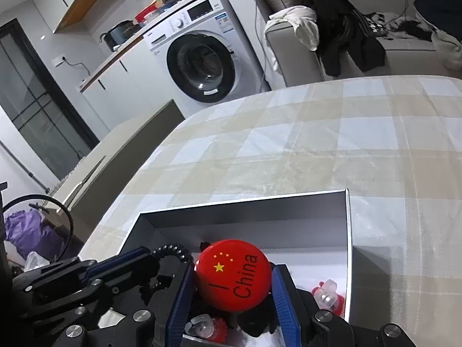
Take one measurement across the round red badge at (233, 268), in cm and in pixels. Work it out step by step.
True span: about 4.1 cm
Edges: (233, 239), (233, 313)
Apparent span = 313 - 239 = 74 px
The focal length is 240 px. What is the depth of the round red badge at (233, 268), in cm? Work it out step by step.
Distance from the camera = focal length * true span / apparent span = 240 * 4.1 / 74 = 13.3 cm
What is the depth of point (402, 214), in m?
0.164
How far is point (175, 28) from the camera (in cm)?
103.2
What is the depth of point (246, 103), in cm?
46.0
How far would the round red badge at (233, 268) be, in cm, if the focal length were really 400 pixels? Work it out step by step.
Distance from the camera = focal length * true span / apparent span = 400 * 4.1 / 74 = 22.2 cm
